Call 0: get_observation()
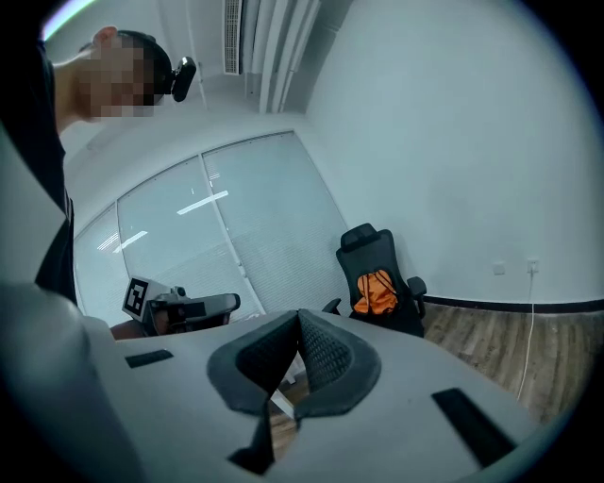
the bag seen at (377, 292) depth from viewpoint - 0.865 m.
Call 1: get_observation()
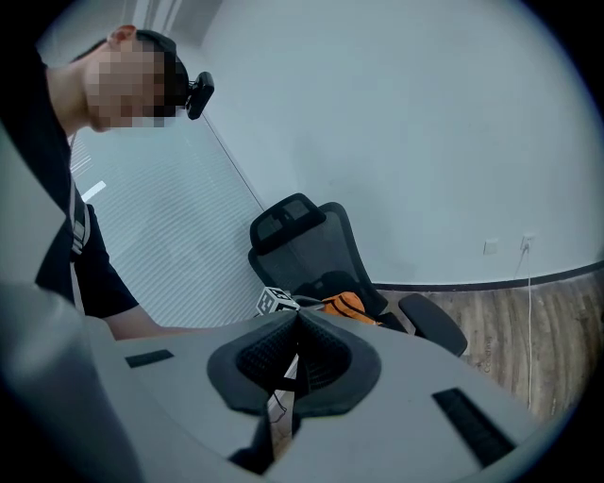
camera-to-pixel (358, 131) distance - 0.552 m.
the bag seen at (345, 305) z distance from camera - 0.433 m.
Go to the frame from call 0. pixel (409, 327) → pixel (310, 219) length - 1.155 m.
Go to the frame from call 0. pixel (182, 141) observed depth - 1.177 m.
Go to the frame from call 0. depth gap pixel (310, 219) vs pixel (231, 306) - 1.205 m.
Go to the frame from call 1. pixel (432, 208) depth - 0.556 m.
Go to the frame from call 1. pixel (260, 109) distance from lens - 0.678 m.
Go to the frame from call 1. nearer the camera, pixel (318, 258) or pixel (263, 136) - Pixel (318, 258).
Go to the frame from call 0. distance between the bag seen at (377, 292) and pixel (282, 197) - 1.143 m.
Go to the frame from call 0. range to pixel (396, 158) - 0.934 m.
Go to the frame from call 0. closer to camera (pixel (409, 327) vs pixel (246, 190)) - Pixel (409, 327).
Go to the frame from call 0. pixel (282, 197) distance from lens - 1.348 m.
